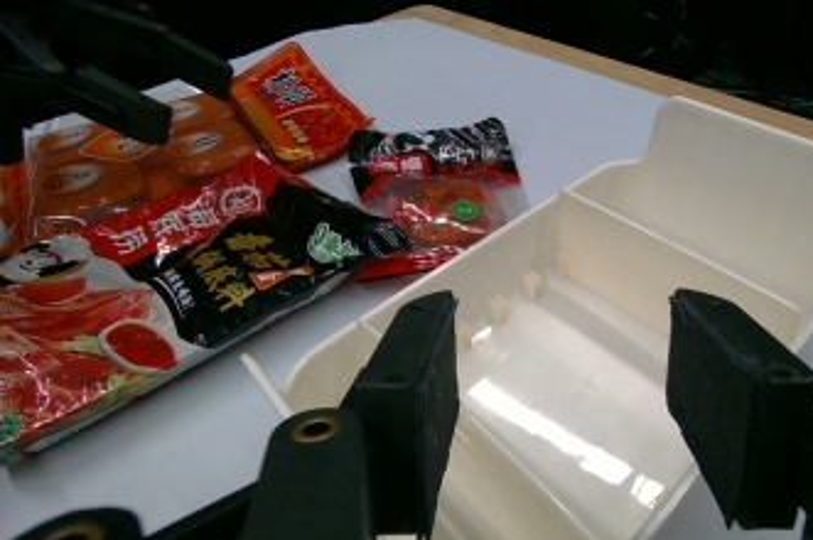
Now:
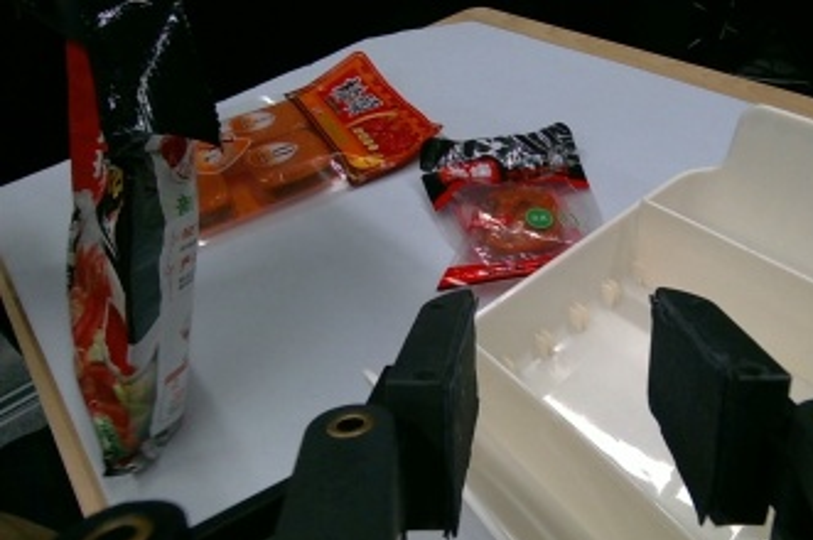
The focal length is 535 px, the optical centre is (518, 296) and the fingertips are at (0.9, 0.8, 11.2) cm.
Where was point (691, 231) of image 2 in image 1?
[611, 222]
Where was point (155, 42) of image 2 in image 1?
out of view
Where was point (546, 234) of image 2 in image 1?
[471, 226]
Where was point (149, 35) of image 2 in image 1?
out of view
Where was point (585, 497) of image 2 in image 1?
[491, 492]
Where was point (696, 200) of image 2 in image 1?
[617, 191]
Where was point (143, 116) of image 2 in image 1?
out of view
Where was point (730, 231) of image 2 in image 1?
[653, 224]
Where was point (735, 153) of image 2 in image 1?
[655, 145]
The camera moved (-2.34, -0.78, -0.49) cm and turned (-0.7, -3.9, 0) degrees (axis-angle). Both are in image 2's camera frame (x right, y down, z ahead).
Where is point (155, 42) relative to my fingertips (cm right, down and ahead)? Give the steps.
Match in image 1: out of view, so can't triangulate
Depth by eye ≈ 16.2 cm
Right of the camera ≈ -11.1 cm
Down from the camera ≈ -7.8 cm
From the fingertips = (right, down, depth) - fingertips = (-11.1, -7.8, 16.2) - (0.9, 0.8, 11.2) = (-12.0, -8.6, 5.0) cm
Between the fingers? no
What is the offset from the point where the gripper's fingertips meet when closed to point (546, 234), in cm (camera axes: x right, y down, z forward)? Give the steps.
Match in image 1: (471, 226)
Lens distortion: small
Corrected for the turn = (471, 226) rotated by (0.7, 3.9, 0) degrees = (507, 220)
Parallax in x = 507 - 546 = -39 px
Pixels from centre = 507 - 518 = -11 px
Depth = (focal length × move right - pixels from centre × move ahead) / parallax = (535 × (-2.34) - (-11) × (-0.49)) / (-39) = (-1251.9 - 5.39) / (-39) = -1257.29 / (-39) = 32.2 cm
Right of the camera = (x - centre x) × depth / focal length = (546 - 518) × 32.2 / 535 = 1.7 cm
Down from the camera = (y - centre y) × depth / focal length = (234 - 296) × 32.2 / 535 = -3.7 cm
From the fingertips = (right, down, depth) - fingertips = (1.7, -3.7, 32.2) - (0.9, 0.8, 11.2) = (0.8, -4.5, 21.0) cm
Between the fingers? no
